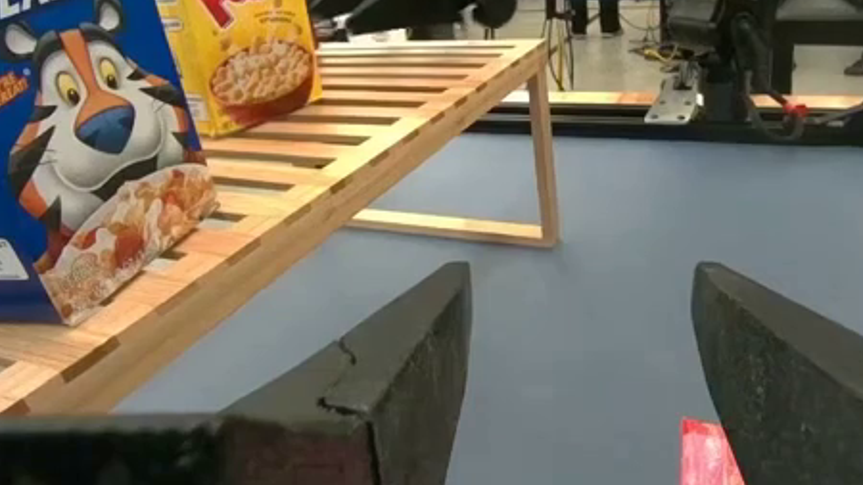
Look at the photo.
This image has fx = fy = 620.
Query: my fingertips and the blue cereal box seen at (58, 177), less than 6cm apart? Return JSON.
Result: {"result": false}
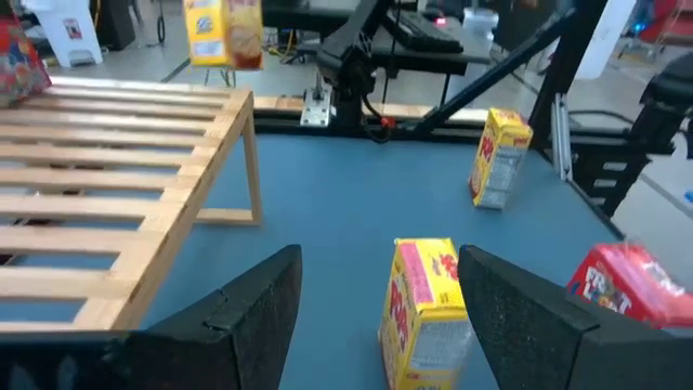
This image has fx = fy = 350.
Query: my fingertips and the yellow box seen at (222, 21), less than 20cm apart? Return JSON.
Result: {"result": false}
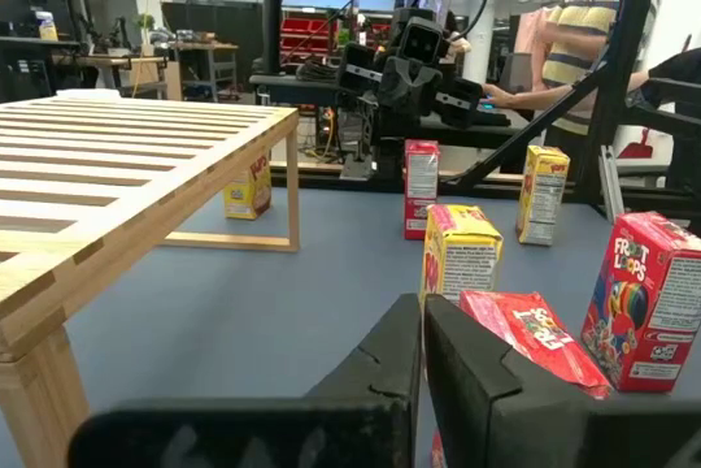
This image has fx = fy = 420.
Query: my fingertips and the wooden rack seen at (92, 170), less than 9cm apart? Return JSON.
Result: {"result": false}
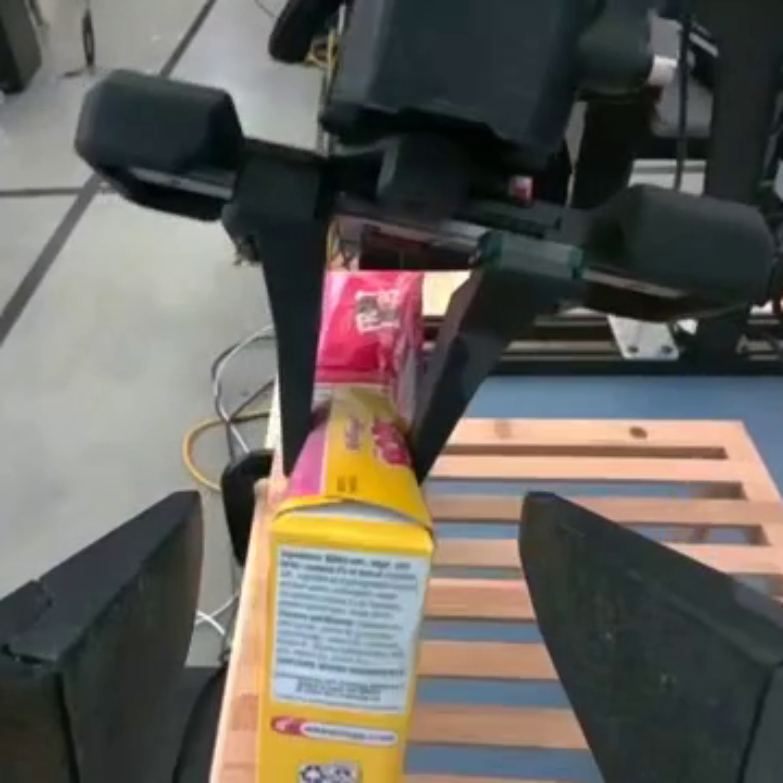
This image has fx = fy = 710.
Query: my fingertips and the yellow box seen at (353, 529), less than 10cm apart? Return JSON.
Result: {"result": true}
